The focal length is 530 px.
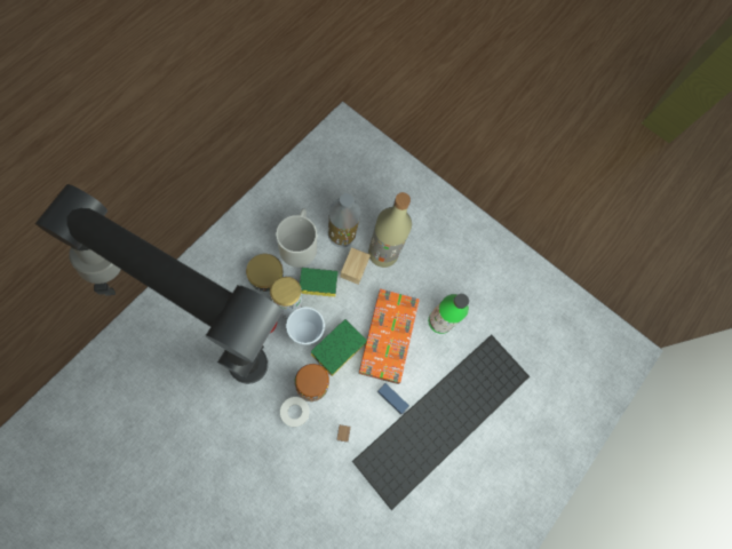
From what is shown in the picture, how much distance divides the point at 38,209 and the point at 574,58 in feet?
7.63

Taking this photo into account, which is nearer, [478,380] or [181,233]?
[478,380]

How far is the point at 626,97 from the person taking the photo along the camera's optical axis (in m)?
2.38

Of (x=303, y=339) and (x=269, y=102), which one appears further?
(x=269, y=102)

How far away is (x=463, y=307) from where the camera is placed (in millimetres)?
1082

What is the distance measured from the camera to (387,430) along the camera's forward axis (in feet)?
3.83

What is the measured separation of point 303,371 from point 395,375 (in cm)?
21.1

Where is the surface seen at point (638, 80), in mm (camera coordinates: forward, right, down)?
(2419, 1237, -879)

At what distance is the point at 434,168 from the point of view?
218.0cm

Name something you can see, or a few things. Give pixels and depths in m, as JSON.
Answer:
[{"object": "jar", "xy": [311, 382], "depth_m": 1.097}, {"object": "can", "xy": [263, 271], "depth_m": 1.229}, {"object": "box", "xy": [389, 336], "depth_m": 1.209}, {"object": "sponge", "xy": [339, 347], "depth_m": 1.190}]

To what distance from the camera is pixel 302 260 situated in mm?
1233

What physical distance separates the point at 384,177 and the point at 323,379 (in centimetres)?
55.5

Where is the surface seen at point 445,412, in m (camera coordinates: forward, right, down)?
(1.189, 0.177, 0.307)

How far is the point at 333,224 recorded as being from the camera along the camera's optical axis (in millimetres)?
1194

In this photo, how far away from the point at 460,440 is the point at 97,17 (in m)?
2.25

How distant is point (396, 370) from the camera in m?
1.19

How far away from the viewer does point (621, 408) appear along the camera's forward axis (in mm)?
1247

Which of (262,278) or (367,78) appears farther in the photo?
(367,78)
